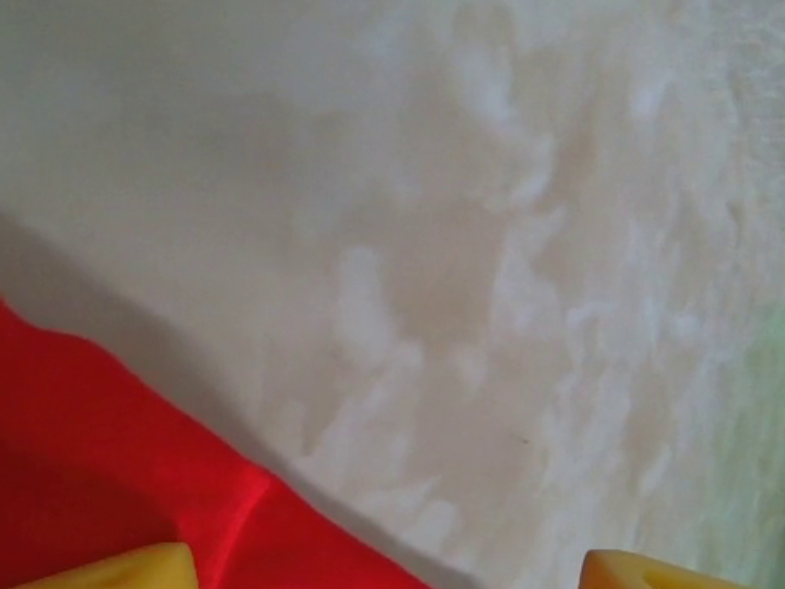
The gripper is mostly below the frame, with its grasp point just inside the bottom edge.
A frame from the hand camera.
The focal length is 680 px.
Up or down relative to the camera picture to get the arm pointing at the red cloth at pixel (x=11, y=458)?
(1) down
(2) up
(2) up
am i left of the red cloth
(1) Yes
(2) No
(2) No
